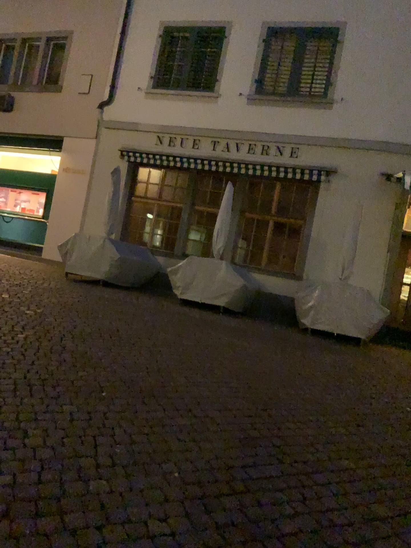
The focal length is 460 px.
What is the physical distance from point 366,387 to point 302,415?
1.43 m

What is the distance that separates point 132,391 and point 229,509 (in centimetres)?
147

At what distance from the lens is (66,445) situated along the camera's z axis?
2504 millimetres

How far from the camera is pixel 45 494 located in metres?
2.04

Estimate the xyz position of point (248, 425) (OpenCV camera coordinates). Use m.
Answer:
(0.31, 1.12, 3.23)

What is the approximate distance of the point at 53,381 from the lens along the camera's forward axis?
336cm

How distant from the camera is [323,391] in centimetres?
432

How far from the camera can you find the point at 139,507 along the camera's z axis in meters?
2.09

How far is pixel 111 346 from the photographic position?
4516 millimetres

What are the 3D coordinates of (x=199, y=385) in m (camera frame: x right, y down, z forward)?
(-0.05, 1.01, 3.92)

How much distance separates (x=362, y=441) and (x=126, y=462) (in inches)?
70.7

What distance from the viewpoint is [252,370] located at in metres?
4.64

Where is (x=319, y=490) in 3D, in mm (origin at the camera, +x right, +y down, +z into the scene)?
(632, 1229, 2521)

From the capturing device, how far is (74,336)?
4586 millimetres

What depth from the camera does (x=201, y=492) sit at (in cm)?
230

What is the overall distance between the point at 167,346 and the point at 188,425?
1.91 metres
